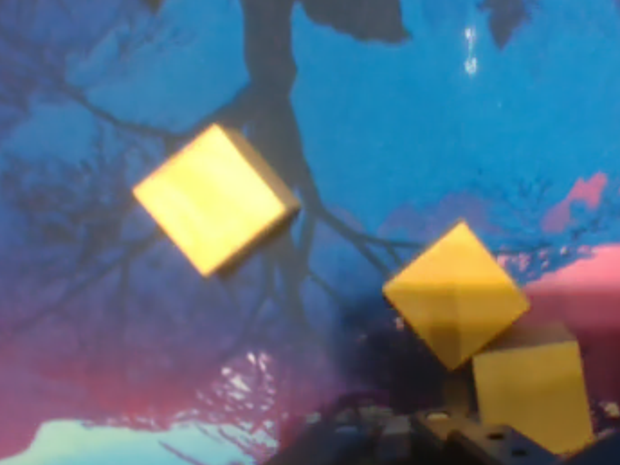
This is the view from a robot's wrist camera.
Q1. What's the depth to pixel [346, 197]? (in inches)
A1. 9.9 inches, roughly.

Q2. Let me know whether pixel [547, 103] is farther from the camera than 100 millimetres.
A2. yes

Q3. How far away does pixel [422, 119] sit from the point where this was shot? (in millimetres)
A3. I'd estimate 246 millimetres.

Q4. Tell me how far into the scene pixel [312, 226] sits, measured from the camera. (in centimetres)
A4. The camera is 25.3 centimetres from pixel [312, 226].

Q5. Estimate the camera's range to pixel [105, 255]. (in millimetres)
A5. Close to 264 millimetres.

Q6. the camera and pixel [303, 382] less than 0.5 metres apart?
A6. yes

